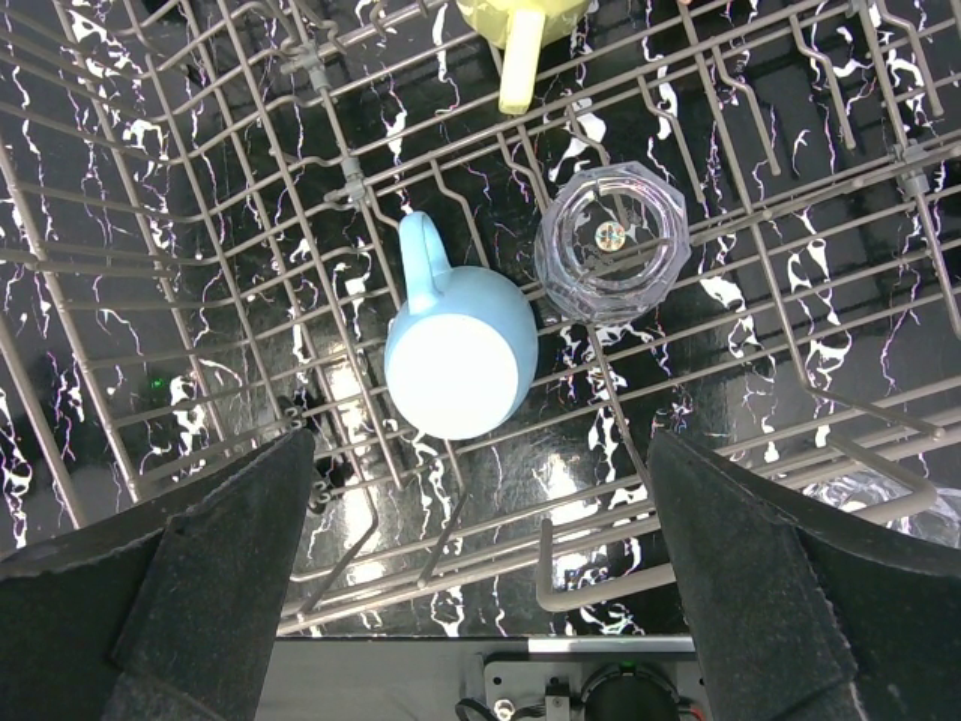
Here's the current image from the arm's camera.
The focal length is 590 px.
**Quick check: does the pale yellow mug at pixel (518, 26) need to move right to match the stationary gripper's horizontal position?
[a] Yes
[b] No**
b

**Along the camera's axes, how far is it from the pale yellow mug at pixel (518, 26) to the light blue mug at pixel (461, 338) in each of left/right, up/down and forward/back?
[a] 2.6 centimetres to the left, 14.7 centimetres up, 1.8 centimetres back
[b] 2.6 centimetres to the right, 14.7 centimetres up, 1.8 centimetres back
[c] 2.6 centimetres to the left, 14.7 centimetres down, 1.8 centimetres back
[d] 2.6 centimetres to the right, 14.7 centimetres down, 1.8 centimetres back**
c

